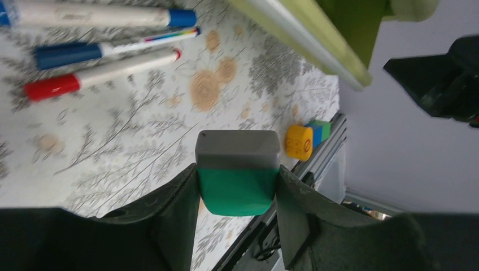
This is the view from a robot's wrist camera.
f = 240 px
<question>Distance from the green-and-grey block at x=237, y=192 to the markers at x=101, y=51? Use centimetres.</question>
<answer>14.9cm</answer>
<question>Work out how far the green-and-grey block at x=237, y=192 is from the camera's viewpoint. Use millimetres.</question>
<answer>131mm</answer>
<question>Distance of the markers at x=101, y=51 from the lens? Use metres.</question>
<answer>0.181m</answer>
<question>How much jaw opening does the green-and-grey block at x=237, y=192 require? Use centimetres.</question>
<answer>4.1cm</answer>
